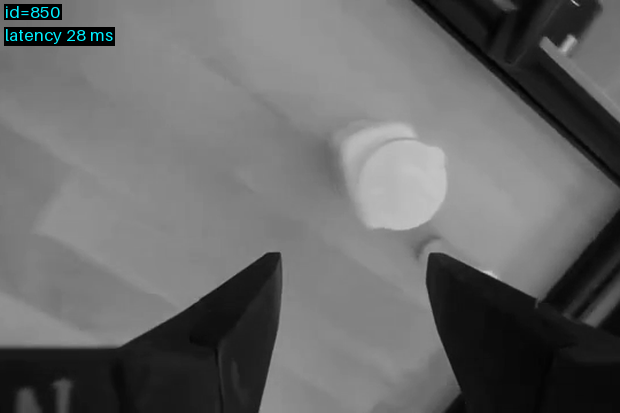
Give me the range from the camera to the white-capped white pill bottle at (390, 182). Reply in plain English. The white-capped white pill bottle at (390, 182) sits about 15.7 cm away.
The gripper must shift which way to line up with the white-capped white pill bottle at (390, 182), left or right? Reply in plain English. I'd say right.
